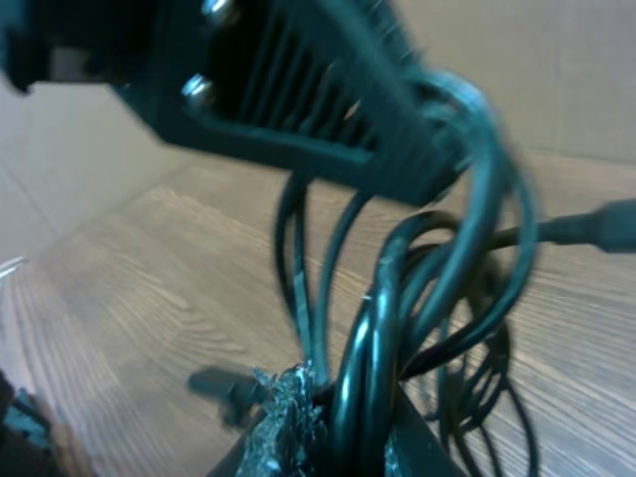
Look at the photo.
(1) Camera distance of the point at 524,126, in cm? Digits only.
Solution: 67.4
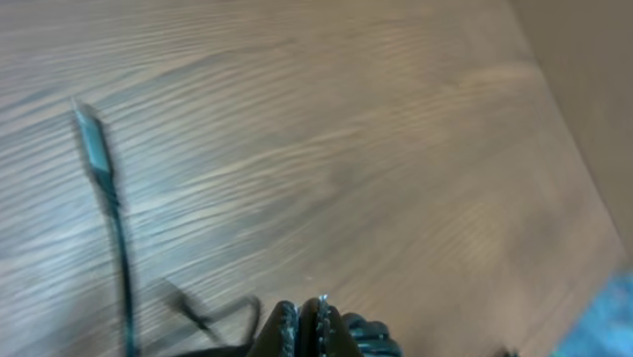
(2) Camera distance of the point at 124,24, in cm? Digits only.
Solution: 37.0
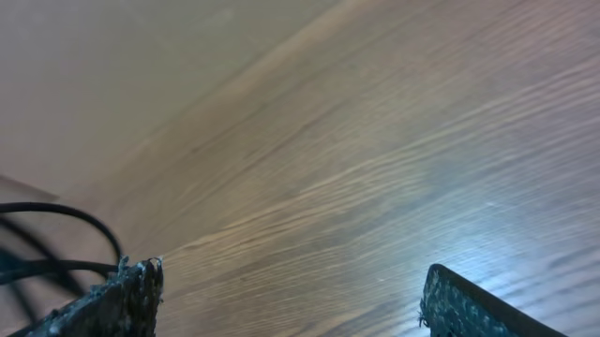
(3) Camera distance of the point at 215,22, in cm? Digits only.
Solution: 60.0
